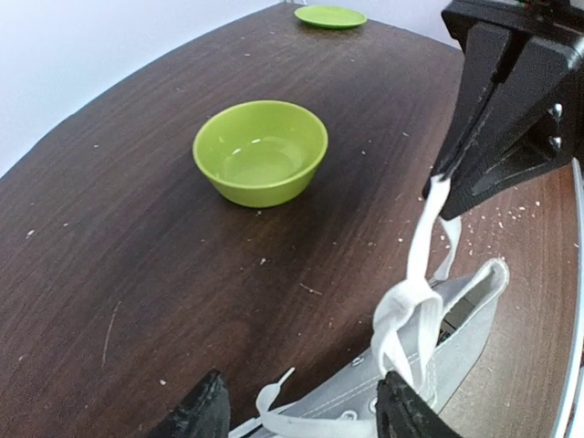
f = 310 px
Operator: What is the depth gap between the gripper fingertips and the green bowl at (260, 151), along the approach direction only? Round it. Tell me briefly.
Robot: Approximately 0.23 metres.
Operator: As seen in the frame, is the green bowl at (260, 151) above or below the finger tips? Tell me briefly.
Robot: The green bowl at (260, 151) appears above the finger tips in the frame.
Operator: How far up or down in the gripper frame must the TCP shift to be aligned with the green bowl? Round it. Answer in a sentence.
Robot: Jog 0.04 metres up.
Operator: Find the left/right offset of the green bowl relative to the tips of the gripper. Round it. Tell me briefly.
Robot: 0.04 metres to the left, more or less.
